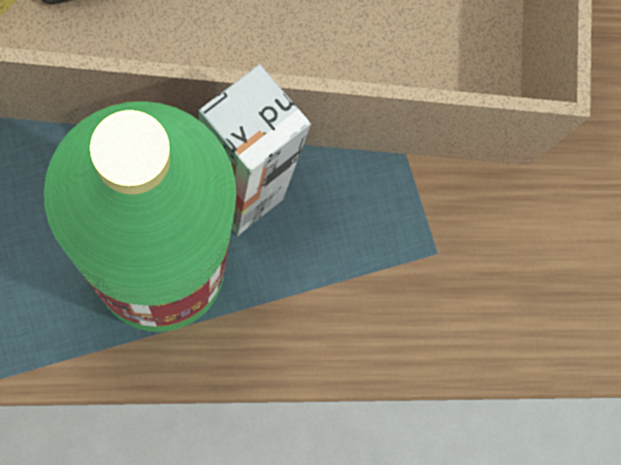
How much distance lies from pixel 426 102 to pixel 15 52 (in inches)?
9.62

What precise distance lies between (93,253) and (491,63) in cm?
39.9

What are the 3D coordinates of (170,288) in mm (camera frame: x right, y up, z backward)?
(-67, -27, -495)

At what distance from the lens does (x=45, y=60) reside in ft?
1.975

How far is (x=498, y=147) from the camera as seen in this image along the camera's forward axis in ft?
2.327

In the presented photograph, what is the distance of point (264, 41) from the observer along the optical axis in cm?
74.2

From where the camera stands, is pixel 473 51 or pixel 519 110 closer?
pixel 519 110

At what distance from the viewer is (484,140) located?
2.282 feet

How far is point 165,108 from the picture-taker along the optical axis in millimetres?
479

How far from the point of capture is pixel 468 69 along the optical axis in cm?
75.4

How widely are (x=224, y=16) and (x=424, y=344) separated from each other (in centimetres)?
27.3

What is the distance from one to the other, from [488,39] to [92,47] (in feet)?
0.940

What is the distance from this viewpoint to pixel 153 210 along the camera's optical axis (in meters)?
0.432

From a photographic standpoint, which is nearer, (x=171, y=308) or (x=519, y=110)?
(x=171, y=308)

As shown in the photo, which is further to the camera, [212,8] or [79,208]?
[212,8]

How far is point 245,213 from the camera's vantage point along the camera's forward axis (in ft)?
2.128

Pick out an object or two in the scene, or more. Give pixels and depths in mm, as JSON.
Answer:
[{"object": "bottle", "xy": [144, 211], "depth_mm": 430}]

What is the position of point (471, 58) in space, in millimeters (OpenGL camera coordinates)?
(117, 127, -756)
